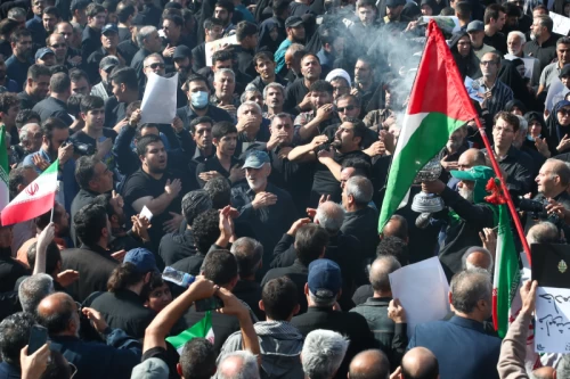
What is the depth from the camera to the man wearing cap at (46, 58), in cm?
1415.6
